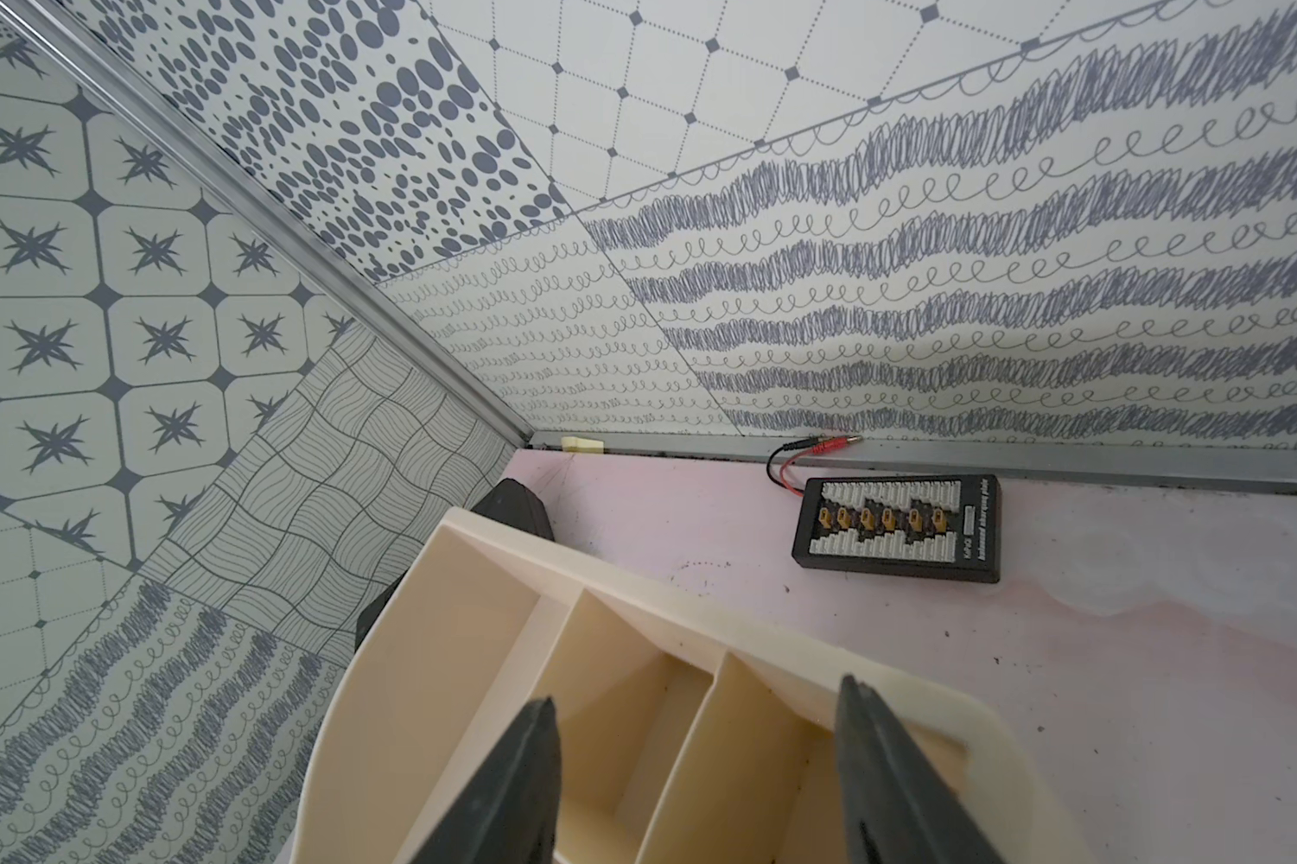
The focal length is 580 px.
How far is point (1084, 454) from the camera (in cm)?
40.8
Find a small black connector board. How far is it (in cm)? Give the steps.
Pixel: (893, 524)
Endpoints: (799, 525), (999, 528)
Size in the image = √((999 - 799)² + (528 - 525)²) = 200 px
True size ≈ 14.0 cm
Distance from the camera = focal length · true size / size in the image = 580 · 14.0 / 200 = 40.6 cm
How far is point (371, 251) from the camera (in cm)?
62.9
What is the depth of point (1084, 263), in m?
0.308
